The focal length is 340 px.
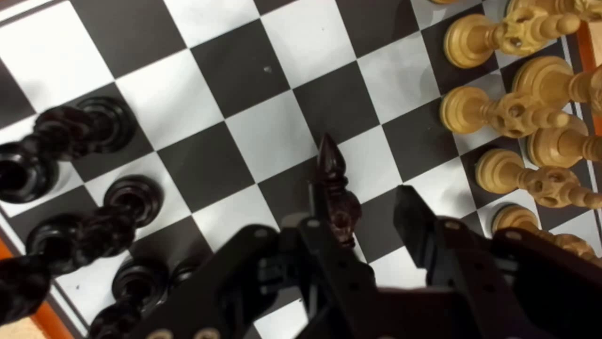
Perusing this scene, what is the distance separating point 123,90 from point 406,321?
0.545 ft

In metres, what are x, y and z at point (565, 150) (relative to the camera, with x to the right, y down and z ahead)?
(0.155, -0.011, 0.203)

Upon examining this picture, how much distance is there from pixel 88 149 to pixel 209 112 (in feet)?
0.207

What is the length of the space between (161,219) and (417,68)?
166 mm

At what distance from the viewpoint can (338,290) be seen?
8.5 centimetres

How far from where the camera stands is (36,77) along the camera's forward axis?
0.546 ft

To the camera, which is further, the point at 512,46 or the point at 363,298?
the point at 512,46

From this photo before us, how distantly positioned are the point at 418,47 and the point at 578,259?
13.1cm

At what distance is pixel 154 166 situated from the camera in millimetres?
184

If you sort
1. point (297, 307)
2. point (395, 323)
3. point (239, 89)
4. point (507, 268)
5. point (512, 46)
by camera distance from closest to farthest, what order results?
point (395, 323)
point (507, 268)
point (512, 46)
point (239, 89)
point (297, 307)

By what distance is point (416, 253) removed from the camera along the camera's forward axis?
145 millimetres

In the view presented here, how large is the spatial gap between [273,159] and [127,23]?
0.099 metres

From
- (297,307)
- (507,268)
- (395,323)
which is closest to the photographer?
(395,323)

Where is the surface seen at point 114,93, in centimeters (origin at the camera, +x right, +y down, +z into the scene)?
(-9.4, -3.8, 17.4)

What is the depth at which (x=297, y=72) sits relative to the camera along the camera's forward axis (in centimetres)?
18.6

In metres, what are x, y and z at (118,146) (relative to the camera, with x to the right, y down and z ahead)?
(-0.092, -0.012, 0.173)

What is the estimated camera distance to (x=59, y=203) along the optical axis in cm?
17.9

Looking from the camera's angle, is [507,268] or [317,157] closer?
[507,268]

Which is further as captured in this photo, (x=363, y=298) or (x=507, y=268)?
(x=507, y=268)

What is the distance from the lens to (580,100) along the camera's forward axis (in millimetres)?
179

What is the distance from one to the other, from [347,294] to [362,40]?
5.77 inches

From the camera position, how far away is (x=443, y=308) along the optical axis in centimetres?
8.8

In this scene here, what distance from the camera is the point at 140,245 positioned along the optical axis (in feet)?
0.627
